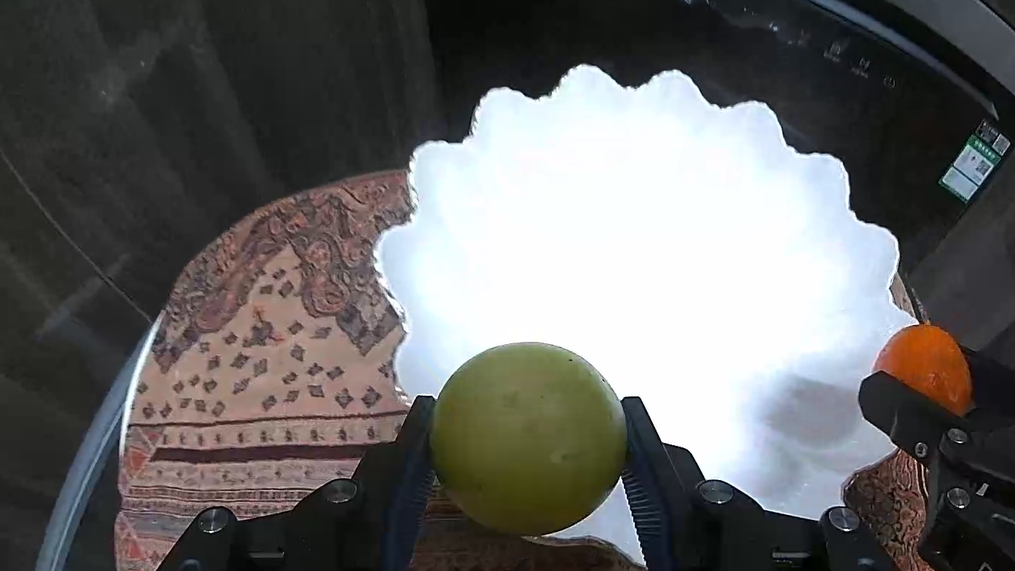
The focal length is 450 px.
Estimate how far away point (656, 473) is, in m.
0.08
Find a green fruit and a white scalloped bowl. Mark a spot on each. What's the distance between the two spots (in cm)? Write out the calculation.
Green fruit: at (526, 424), depth: about 8.6 cm
White scalloped bowl: at (651, 230), depth: about 27.2 cm
Difference in the image plane: about 10.2 cm
Depth difference = 27.2 - 8.6 = 18.6 cm
Straight-line distance = sqrt(difference in the image plane^2 + depth difference^2) = sqrt(10.2^2 + 18.6^2) = 21.2 cm
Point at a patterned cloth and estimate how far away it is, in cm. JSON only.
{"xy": [267, 378], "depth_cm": 22.5}
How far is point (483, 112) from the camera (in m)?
0.24
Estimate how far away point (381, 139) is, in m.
0.51
